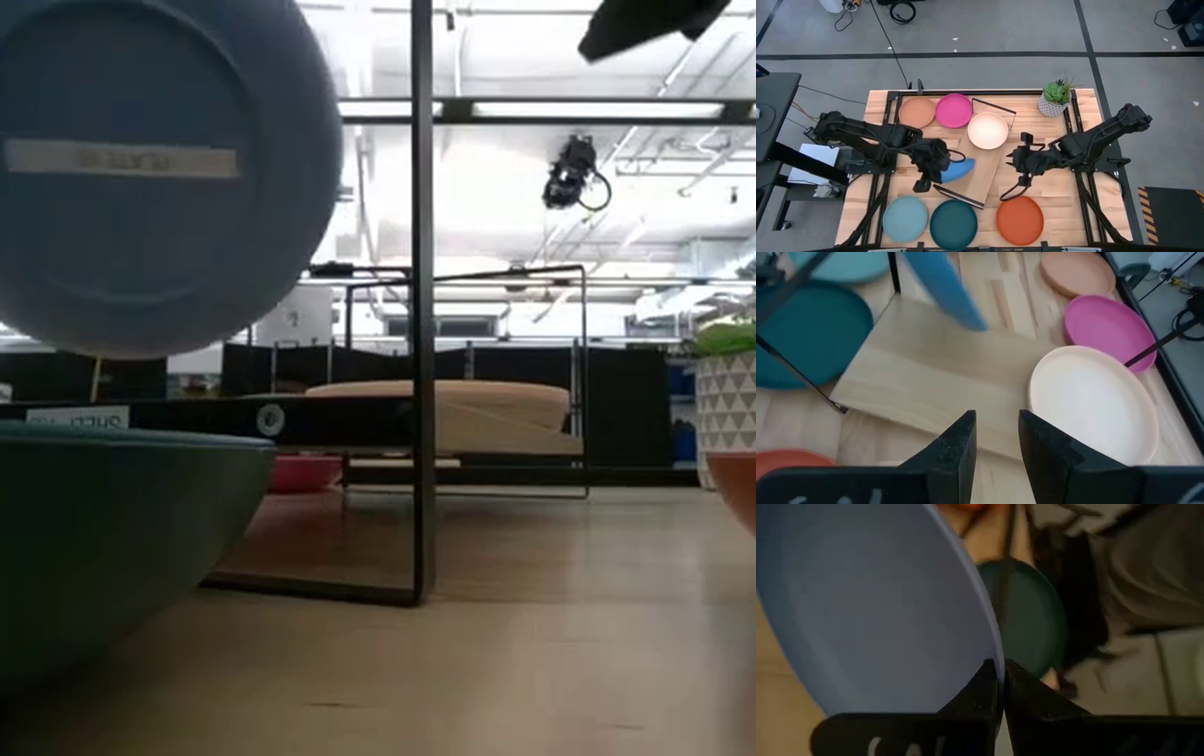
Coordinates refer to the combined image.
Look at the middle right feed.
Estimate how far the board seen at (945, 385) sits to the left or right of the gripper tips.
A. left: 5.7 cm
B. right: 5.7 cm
A
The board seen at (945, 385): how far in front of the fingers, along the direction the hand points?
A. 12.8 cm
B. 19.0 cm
B
